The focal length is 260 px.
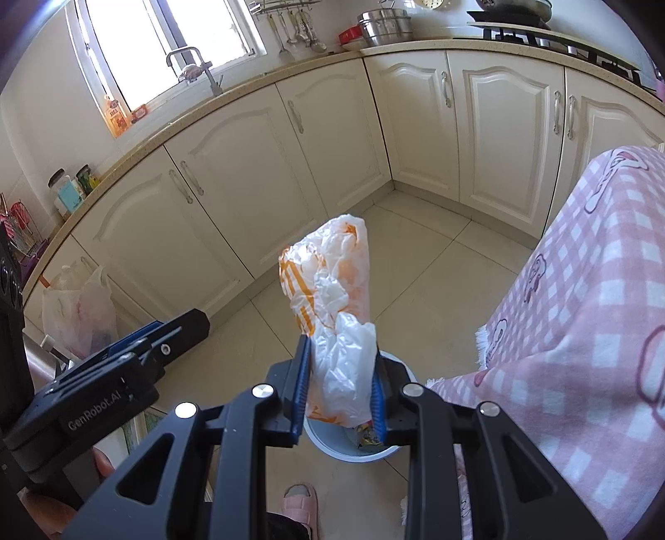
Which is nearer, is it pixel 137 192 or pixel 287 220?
pixel 137 192

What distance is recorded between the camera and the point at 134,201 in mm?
593

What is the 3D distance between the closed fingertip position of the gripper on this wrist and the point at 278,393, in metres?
0.053

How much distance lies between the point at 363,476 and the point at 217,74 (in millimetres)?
1797

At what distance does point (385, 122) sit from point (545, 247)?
3.500ft

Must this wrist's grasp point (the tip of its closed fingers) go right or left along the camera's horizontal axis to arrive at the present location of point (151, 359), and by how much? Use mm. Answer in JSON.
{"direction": "left", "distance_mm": 79}

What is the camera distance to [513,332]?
0.240 metres

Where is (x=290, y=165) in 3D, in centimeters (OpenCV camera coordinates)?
(-17.0, -42.4, 89.4)

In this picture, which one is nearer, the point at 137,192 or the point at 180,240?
the point at 137,192

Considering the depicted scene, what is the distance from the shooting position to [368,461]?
378 millimetres

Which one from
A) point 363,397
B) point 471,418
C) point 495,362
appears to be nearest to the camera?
point 471,418

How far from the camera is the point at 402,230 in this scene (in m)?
1.113

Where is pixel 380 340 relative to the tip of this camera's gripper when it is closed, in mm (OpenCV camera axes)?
(148, 167, 685)

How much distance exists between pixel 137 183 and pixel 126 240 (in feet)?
0.633

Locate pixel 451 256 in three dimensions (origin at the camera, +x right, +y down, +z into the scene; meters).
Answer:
(0.462, -0.088, 0.940)

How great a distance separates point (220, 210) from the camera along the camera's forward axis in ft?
2.663

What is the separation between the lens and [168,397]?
873 millimetres

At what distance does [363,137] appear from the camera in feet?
3.369

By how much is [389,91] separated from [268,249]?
0.854m

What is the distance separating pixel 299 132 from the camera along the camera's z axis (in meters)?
0.837

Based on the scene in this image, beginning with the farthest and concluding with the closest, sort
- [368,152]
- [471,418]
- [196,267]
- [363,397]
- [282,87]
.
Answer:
[368,152] > [196,267] > [282,87] > [363,397] > [471,418]

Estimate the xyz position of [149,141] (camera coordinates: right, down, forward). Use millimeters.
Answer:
(-555, -409, 530)

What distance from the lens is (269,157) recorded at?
824mm

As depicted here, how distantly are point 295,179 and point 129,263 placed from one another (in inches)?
27.58

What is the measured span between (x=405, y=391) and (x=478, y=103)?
3.063ft

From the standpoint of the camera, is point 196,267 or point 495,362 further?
point 196,267

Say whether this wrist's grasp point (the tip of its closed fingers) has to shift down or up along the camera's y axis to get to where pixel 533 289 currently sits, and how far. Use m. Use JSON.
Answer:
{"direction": "up", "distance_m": 0.025}
